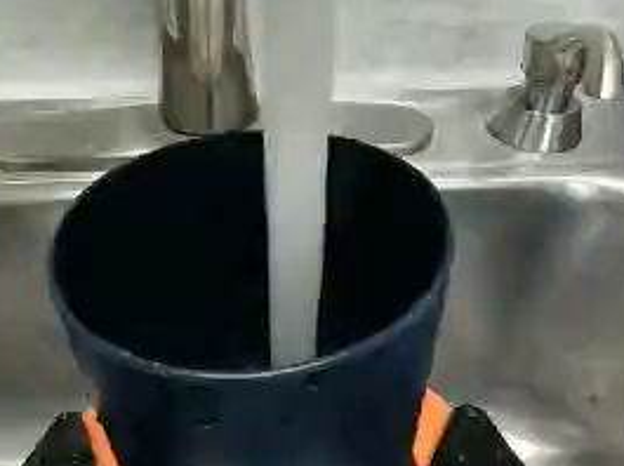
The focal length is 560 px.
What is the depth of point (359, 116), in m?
0.34
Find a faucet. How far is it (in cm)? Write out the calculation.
Position in the image: (568, 60)
Edges: (536, 152), (590, 27)
Size in the image = √((590 − 536)² + (152 − 27)²) = 136 px
Real size ≈ 6.9 cm
Depth = focal length × real size / size in the image = 560 × 6.9 / 136 = 28.4 cm
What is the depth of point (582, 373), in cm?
35.7
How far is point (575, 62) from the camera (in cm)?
29.2
